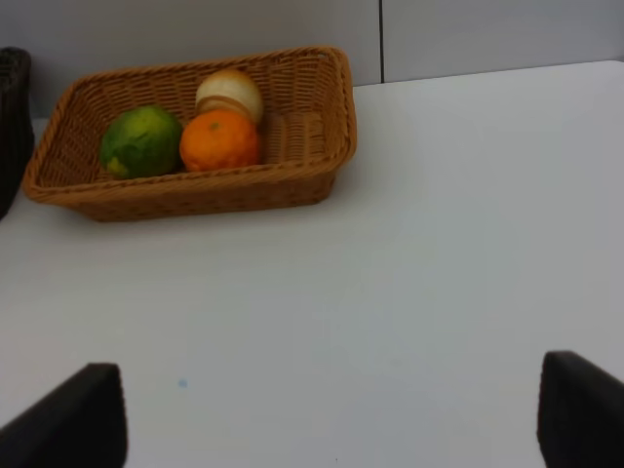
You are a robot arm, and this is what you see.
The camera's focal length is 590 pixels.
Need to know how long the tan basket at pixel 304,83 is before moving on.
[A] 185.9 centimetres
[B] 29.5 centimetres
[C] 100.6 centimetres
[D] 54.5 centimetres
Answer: B
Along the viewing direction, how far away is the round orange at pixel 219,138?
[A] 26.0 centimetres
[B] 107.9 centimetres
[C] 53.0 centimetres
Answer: C
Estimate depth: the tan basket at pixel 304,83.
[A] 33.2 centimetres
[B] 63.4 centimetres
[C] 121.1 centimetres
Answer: B
